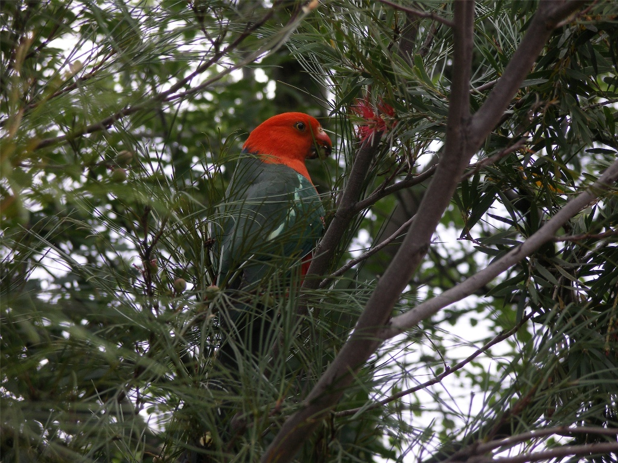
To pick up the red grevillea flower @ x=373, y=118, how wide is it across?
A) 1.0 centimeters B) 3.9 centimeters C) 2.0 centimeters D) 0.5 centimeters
B) 3.9 centimeters
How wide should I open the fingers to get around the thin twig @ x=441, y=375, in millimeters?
5 millimeters
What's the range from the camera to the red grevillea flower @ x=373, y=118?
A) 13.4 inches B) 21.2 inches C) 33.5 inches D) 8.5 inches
C) 33.5 inches
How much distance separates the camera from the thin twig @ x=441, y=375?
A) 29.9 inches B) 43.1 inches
A) 29.9 inches
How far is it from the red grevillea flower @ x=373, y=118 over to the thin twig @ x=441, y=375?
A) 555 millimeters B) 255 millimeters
B) 255 millimeters
